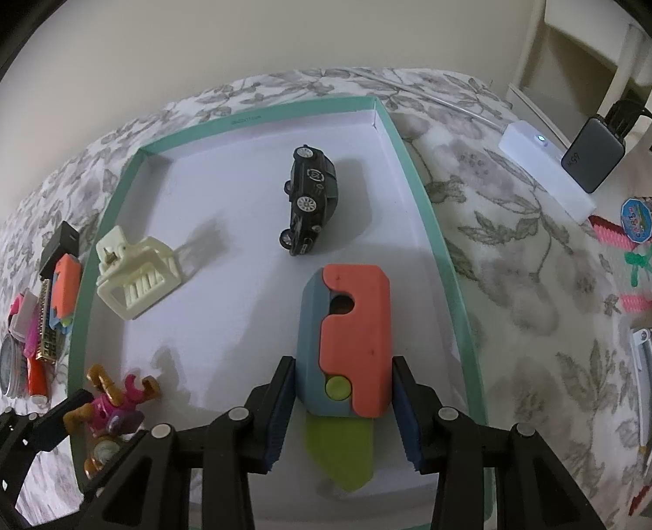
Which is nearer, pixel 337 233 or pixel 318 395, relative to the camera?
pixel 318 395

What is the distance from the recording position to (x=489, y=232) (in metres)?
0.16

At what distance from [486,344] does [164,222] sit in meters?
0.24

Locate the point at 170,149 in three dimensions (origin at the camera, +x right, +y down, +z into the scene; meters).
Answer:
(-0.150, -0.115, 0.212)

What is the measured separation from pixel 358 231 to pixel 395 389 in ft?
0.32

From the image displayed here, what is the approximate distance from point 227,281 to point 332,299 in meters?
0.07

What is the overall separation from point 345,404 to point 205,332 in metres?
0.09

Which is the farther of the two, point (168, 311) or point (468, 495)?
point (168, 311)

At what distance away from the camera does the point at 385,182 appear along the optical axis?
182 millimetres

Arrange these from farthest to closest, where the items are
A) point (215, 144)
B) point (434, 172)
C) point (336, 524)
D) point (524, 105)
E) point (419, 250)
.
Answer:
point (524, 105) > point (215, 144) > point (434, 172) > point (419, 250) > point (336, 524)

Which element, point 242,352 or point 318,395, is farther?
point 242,352

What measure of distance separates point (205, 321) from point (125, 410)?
0.07m

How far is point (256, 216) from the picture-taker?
0.17 metres

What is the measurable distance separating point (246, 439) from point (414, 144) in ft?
0.77

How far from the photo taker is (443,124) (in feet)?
0.74

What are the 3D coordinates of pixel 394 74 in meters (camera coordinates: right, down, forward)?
(0.088, -0.266, 0.293)

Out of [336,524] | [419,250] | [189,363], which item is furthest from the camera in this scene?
[419,250]

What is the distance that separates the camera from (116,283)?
0.12 m

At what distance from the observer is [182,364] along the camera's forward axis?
12.9 cm

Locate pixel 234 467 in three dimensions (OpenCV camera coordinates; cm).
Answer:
(-2.4, 5.1, 5.1)

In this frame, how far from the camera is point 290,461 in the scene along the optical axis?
0.10 metres

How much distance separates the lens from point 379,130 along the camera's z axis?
20.7cm

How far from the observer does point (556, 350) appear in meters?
0.12
